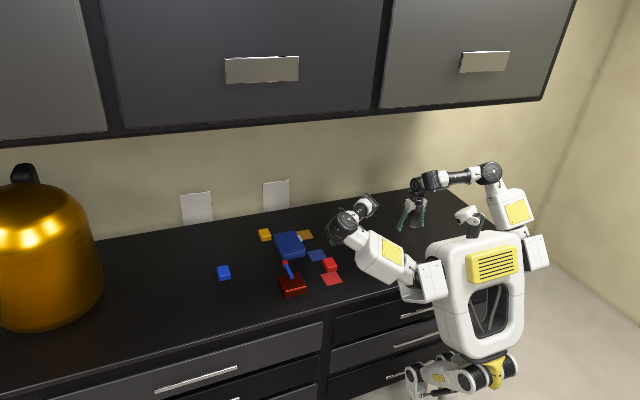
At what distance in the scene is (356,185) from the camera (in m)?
2.840

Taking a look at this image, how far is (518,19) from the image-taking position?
1609 millimetres

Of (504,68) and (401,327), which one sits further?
(401,327)

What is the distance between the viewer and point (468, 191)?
335.0cm

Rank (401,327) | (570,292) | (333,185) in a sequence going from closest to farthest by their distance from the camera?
(401,327) → (333,185) → (570,292)

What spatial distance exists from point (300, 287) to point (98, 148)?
4.080 feet

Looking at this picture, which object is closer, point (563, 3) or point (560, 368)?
point (563, 3)

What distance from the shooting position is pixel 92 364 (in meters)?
1.597

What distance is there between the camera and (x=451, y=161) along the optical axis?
3.091m

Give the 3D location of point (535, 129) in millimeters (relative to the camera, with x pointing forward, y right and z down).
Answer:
(3284, 1761, -576)

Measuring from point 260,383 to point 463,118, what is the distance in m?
2.210

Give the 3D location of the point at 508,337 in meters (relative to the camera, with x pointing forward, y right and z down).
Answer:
(1.743, 0.817, 0.596)

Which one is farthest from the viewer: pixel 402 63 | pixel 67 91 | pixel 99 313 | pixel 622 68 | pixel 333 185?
pixel 622 68

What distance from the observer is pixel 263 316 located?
1.861 meters

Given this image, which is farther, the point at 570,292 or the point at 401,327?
the point at 570,292

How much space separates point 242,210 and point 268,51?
56.43 inches

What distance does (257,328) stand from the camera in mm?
1826

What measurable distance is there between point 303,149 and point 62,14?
5.230ft

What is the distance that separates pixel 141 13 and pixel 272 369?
166.5cm

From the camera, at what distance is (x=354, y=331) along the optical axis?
212.4 cm

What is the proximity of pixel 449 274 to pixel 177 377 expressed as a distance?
4.132 feet

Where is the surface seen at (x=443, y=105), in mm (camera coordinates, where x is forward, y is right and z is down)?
(1721, 529, -405)

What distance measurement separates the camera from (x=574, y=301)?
3440 millimetres
